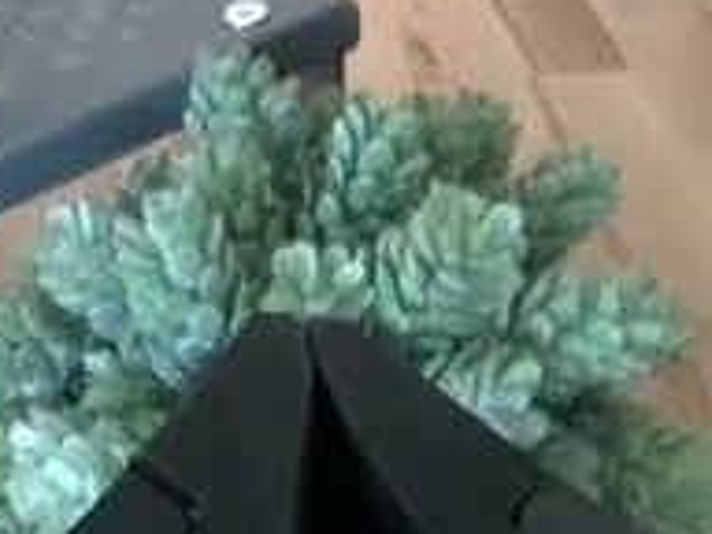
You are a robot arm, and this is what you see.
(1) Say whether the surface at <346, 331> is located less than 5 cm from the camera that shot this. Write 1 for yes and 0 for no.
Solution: 0
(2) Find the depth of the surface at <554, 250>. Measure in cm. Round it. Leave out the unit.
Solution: 23
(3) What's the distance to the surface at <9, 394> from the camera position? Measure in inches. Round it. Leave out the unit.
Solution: 8
